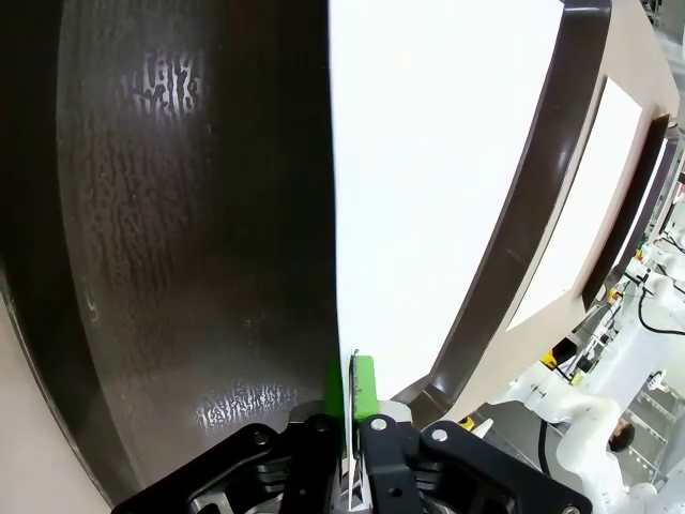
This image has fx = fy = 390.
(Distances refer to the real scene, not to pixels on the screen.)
The estimated distance from the point at (x=112, y=74) to the point at (x=97, y=130) is 0.016 metres.
Relative to the camera, the point at (x=638, y=39) is deeper than the point at (x=197, y=272) by 0.147 metres.
The depth of the point at (x=655, y=119) is 0.445 metres.
The point at (x=88, y=359) is at a depth of 0.118 metres.
The camera depth at the point at (x=112, y=74) is 0.082 metres.
